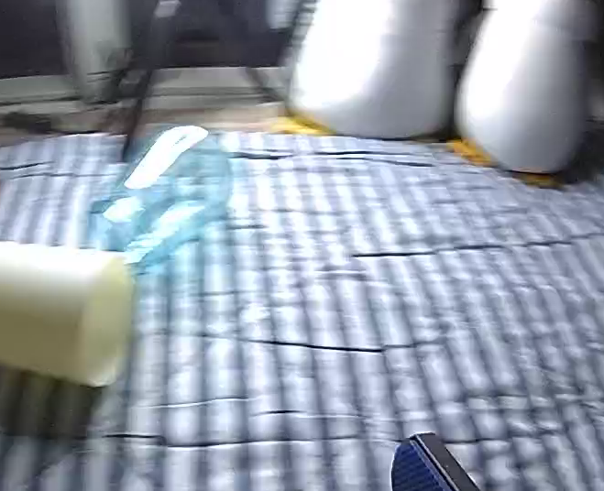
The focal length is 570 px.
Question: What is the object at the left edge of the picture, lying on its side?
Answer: A cream cup-like cylinder

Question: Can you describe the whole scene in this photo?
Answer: A quilted cloth with grey and white stripes covers a surface, with a cream cup-like object lying on its side at the left and a clear bluish object behind it. Two rounded white figures with yellow-orange feet stand at the back, and a dark blue object pokes in at the bottom edge. The picture is somewhat blurry.

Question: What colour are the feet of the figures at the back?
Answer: They are yellow-orange.

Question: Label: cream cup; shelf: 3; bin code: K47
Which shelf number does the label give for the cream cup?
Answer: The label gives shelf 3.

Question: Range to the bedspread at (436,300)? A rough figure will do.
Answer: Estimated at 37 cm.

